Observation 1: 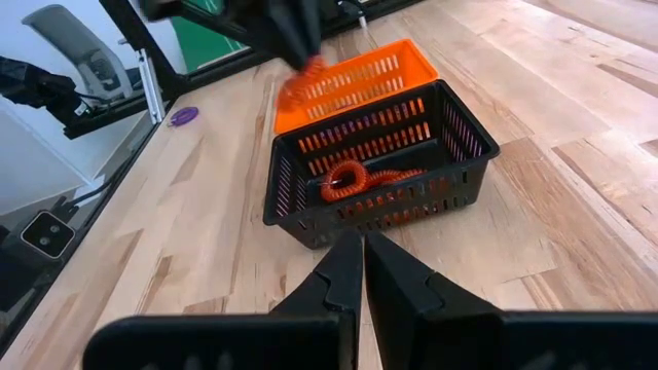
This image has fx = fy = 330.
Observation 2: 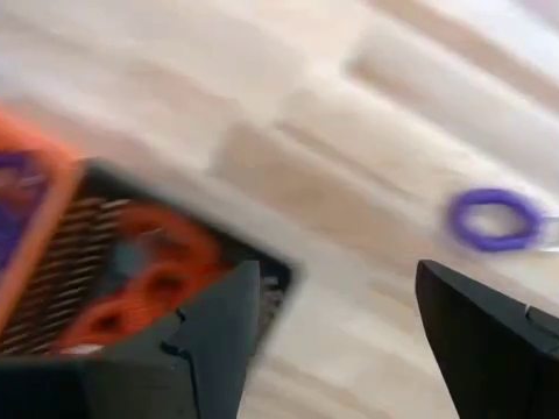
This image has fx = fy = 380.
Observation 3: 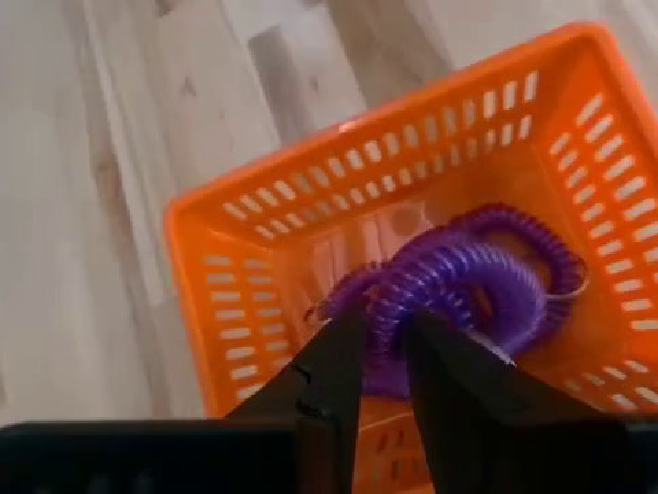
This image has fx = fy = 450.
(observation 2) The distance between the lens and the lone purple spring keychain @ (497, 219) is 9 in.
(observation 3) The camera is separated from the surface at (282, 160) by 6 in.
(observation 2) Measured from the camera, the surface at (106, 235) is 8 in away.
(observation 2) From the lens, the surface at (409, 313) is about 9 in away.
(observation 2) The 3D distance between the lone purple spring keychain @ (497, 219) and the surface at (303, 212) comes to 5 in.
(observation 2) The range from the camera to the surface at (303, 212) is 9 in.
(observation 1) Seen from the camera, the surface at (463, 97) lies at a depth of 14 in.
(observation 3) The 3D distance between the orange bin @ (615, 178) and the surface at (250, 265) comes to 5 in.
